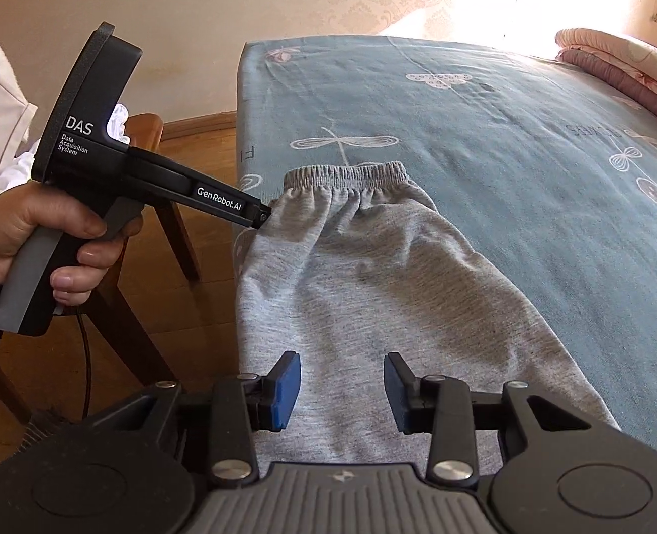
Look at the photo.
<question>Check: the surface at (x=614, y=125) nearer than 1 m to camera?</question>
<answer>yes</answer>
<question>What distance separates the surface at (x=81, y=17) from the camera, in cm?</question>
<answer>Roughly 91.7 cm.</answer>
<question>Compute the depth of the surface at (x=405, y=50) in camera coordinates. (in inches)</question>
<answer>27.7 in from the camera.</answer>
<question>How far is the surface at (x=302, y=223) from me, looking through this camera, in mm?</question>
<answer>Around 267 mm.</answer>
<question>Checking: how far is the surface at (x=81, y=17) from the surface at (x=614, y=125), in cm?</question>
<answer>That's roughly 164.3 cm.</answer>
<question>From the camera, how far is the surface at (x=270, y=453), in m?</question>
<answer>Approximately 0.184 m.</answer>
